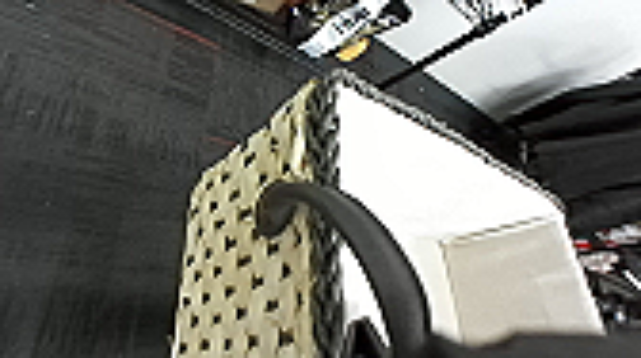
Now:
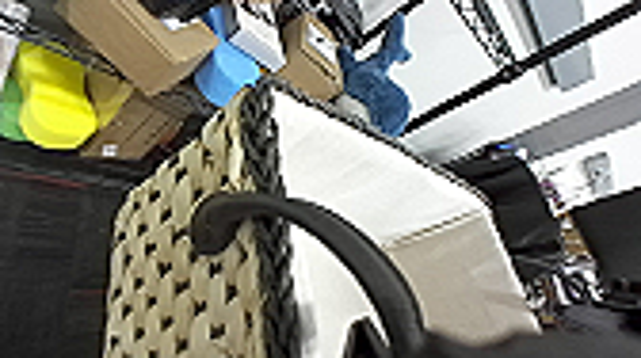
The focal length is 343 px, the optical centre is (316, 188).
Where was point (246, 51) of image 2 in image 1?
out of view
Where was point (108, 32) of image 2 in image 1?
out of view
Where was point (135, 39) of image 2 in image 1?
out of view
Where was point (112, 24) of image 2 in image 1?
out of view
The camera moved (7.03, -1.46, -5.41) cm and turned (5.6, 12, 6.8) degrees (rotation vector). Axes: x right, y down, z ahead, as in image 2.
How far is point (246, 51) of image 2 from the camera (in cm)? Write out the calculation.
Match in image 1: out of view, so can't triangulate
Estimated depth ≈ 66.4 cm
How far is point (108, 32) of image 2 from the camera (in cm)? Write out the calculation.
Match in image 1: out of view, so can't triangulate
Estimated depth ≈ 48.6 cm
